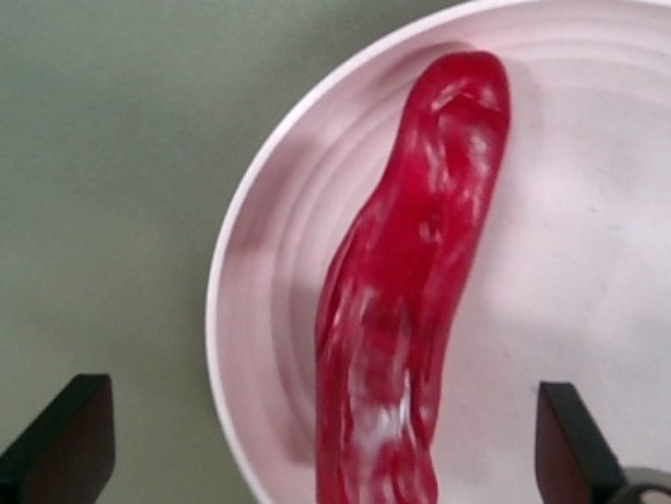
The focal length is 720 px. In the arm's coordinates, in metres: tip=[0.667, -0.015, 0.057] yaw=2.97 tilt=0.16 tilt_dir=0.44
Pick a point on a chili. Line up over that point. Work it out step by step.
Chili: at (412, 275)
Where the gripper would land: (341, 377)
Gap right in the image ~ 0.018 m
Gap up in the image ~ 0.026 m
Image right, in the arm's axes = (cos(yaw), sin(yaw)) = (cos(2.97), sin(2.97)) = (-0.985, 0.171)
Image up, in the arm's axes = (-sin(yaw), cos(yaw)) = (-0.171, -0.985)
Move = gap right * image right + gap up * image up = 0.018 * (-0.985, 0.171) + 0.026 * (-0.171, -0.985) = (-0.022, -0.023) m
Goal = tip + move = (0.667, -0.015) + (-0.022, -0.023) = (0.645, -0.038) m
Length of the move = sqrt((-0.022)**2 + (-0.023)**2) = 0.032 m
Already lined up (within 0.02 m)? 0.032 >= 0.02, so no
